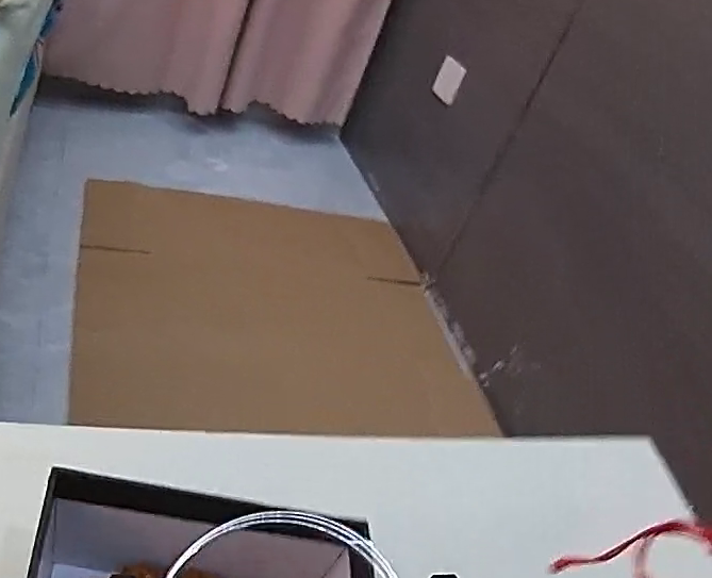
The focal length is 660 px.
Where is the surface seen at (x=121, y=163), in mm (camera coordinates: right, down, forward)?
(-496, -288, 1349)

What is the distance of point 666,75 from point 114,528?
0.933 metres

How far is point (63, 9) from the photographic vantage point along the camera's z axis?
131.3 cm

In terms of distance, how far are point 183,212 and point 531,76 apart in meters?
0.712

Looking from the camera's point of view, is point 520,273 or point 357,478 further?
point 520,273

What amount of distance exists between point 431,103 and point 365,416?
0.762m

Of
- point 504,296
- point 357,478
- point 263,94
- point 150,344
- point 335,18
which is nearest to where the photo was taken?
point 357,478

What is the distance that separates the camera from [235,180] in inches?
56.93

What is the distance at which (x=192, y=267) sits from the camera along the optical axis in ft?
3.710

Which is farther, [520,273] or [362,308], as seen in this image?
[362,308]

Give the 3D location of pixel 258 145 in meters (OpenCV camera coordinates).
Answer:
(-0.239, -0.369, 1.628)

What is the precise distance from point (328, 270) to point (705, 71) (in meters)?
0.780

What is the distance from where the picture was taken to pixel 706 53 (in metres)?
0.782

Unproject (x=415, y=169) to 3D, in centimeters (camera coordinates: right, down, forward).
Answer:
(13.5, -26.8, 144.8)

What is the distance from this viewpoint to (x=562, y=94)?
1045 mm

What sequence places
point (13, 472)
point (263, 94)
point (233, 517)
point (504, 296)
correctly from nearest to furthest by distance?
point (233, 517) → point (13, 472) → point (504, 296) → point (263, 94)

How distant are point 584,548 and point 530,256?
81.3 cm

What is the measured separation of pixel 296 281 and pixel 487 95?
524mm

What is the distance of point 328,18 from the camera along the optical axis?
1517mm

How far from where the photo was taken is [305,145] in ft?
5.678

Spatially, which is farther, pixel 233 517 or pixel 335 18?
pixel 335 18

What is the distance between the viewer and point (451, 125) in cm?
133.8

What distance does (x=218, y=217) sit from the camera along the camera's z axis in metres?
1.297
